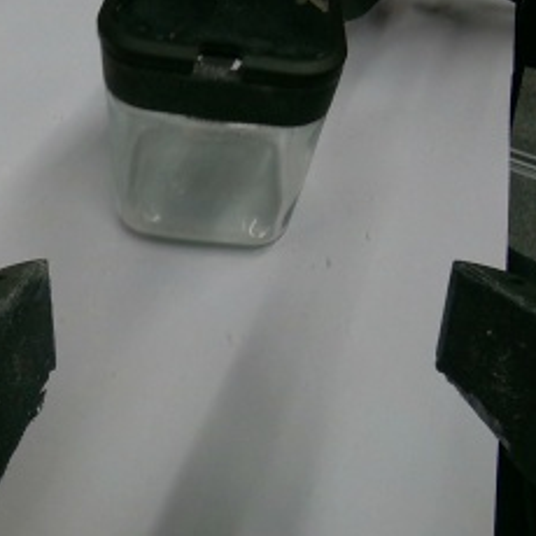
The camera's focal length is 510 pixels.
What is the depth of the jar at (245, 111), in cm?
15.5
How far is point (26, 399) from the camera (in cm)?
8.5
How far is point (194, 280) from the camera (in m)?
0.198
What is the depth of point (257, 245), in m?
0.207
